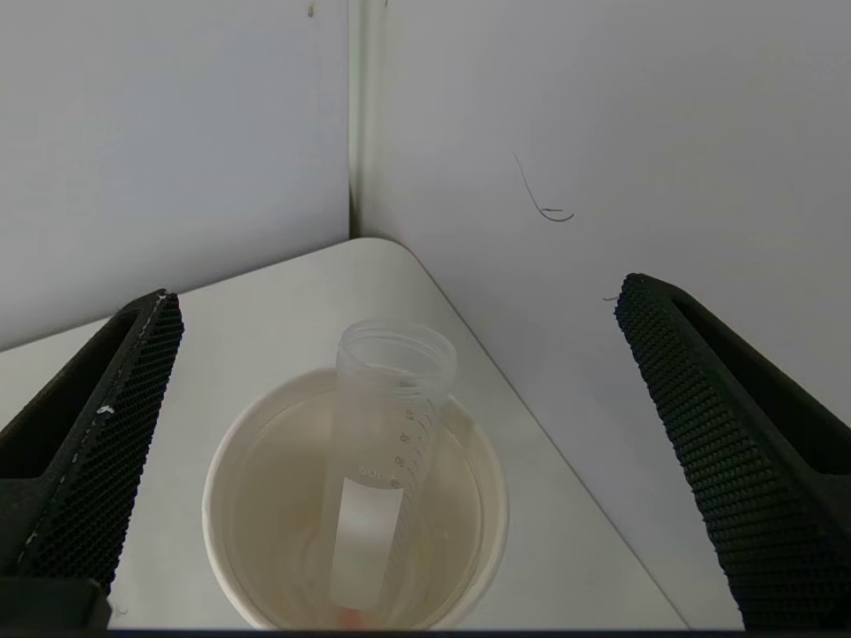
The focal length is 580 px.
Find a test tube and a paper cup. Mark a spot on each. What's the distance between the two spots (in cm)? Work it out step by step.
Test tube: pixel (395, 364), depth ≈ 17.3 cm
Paper cup: pixel (261, 508), depth ≈ 15.7 cm
Gap in the image plane ≈ 5.4 cm
Depth gap = 17.3 - 15.7 = 1.6 cm
Distance = √(gap in the image plane² + depth gap²) = √(5.4² + 1.6²) = 5.6 cm
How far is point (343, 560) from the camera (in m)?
0.151
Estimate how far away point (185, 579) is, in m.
0.222
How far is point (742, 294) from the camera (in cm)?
14.3
